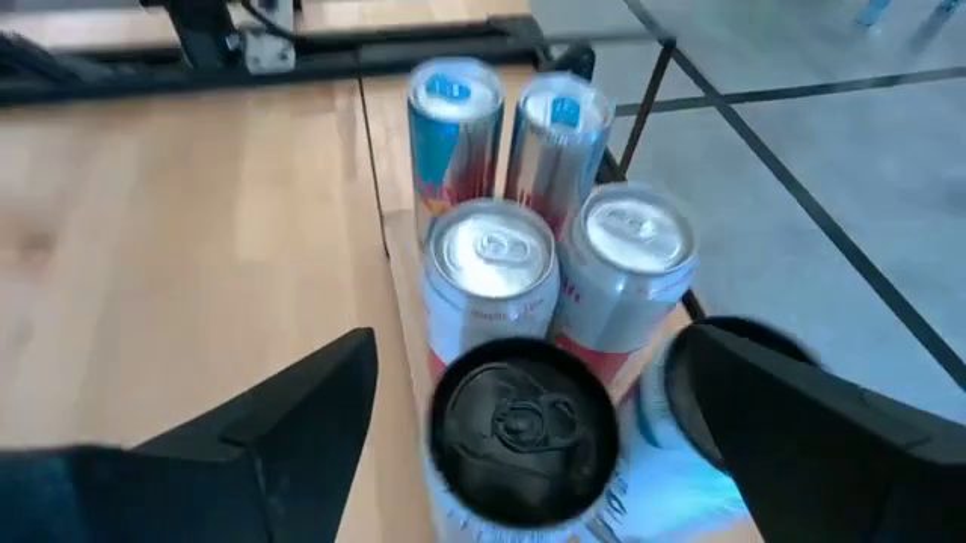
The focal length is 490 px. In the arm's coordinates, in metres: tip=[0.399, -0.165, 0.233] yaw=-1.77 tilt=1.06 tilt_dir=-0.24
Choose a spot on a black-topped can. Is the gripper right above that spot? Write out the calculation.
Black-topped can: at (519, 426)
Where the gripper would land: (511, 418)
Offset right in the image ≈ 0.001 m
Offset up in the image ≈ -0.002 m
Image right, in the arm's axes = (cos(yaw), sin(yaw)) = (cos(-1.77), sin(-1.77)) = (-0.198, -0.980)
Image up, in the arm's axes = (-sin(yaw), cos(yaw)) = (0.980, -0.198)
Move = offset right × image right + offset up × image up = 0.001 × (-0.198, -0.980) + (-0.002) × (0.980, -0.198) = (-0.002, -0.001) m
Goal = tip + move = (0.399, -0.165) + (-0.002, -0.001) = (0.397, -0.166) m
Distance to move = √((-0.002)² + (-0.001)²) = 0.002 m
Lined up (within 0.02 m)? 0.002 < 0.02, so yes
